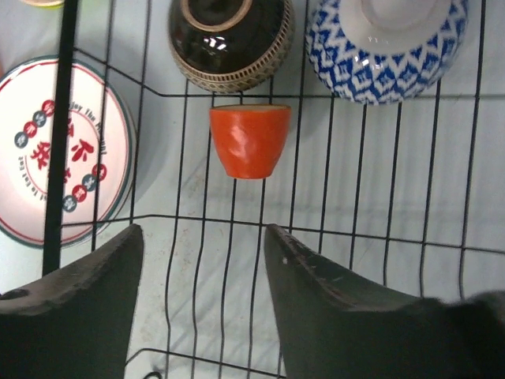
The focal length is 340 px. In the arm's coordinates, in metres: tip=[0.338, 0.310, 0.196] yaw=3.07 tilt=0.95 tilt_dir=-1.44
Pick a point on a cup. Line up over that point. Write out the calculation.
Cup: pixel (248, 126)
Where the gripper would land: (256, 215)
Error right in the image ≈ 0.006 m (measured parallel to the ground, though from here the point appears left of the landing spot)
Error up in the image ≈ 0.066 m
Image right, in the arm's axes = (cos(yaw), sin(yaw)) = (cos(3.07), sin(3.07)) = (-0.997, 0.072)
Image up, in the arm's axes = (-sin(yaw), cos(yaw)) = (-0.072, -0.997)
Move = error right · image right + error up · image up = 0.006 · (-0.997, 0.072) + 0.066 · (-0.072, -0.997) = (-0.011, -0.065) m
New position = tip + move = (0.338, 0.310) + (-0.011, -0.065) = (0.327, 0.245) m
Distance to move = √((-0.011)² + (-0.065)²) = 0.066 m
Already lined up (within 0.02 m)? 0.066 ≥ 0.02, so no
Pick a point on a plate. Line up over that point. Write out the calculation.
Plate: pixel (13, 118)
Where the gripper would land: (256, 215)
Error right in the image ≈ -0.265 m
Error up in the image ≈ 0.107 m
Image right, in the arm's axes = (cos(yaw), sin(yaw)) = (cos(3.07), sin(3.07)) = (-0.997, 0.072)
Image up, in the arm's axes = (-sin(yaw), cos(yaw)) = (-0.072, -0.997)
Move = error right · image right + error up · image up = -0.265 · (-0.997, 0.072) + 0.107 · (-0.072, -0.997) = (0.257, -0.126) m
New position = tip + move = (0.338, 0.310) + (0.257, -0.126) = (0.595, 0.184) m
Distance to move = √(0.257² + (-0.126)²) = 0.286 m
Already lined up (within 0.02 m)? 0.286 ≥ 0.02, so no
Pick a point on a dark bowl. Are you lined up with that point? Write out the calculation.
Dark bowl: pixel (230, 35)
Where the gripper would land: (256, 215)
Error right in the image ≈ -0.007 m
Error up in the image ≈ 0.137 m
Image right, in the arm's axes = (cos(yaw), sin(yaw)) = (cos(3.07), sin(3.07)) = (-0.997, 0.072)
Image up, in the arm's axes = (-sin(yaw), cos(yaw)) = (-0.072, -0.997)
Move = error right · image right + error up · image up = -0.007 · (-0.997, 0.072) + 0.137 · (-0.072, -0.997) = (-0.003, -0.137) m
New position = tip + move = (0.338, 0.310) + (-0.003, -0.137) = (0.335, 0.173) m
Distance to move = √((-0.003)² + (-0.137)²) = 0.137 m
Lined up (within 0.02 m)? 0.137 ≥ 0.02, so no
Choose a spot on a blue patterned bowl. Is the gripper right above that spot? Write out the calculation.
Blue patterned bowl: pixel (383, 43)
Where the gripper would land: (256, 215)
Error right in the image ≈ 0.099 m
Error up in the image ≈ 0.120 m
Image right, in the arm's axes = (cos(yaw), sin(yaw)) = (cos(3.07), sin(3.07)) = (-0.997, 0.072)
Image up, in the arm's axes = (-sin(yaw), cos(yaw)) = (-0.072, -0.997)
Move = error right · image right + error up · image up = 0.099 · (-0.997, 0.072) + 0.120 · (-0.072, -0.997) = (-0.107, -0.113) m
New position = tip + move = (0.338, 0.310) + (-0.107, -0.113) = (0.231, 0.197) m
Distance to move = √((-0.107)² + (-0.113)²) = 0.156 m
Lined up (within 0.02 m)? 0.156 ≥ 0.02, so no
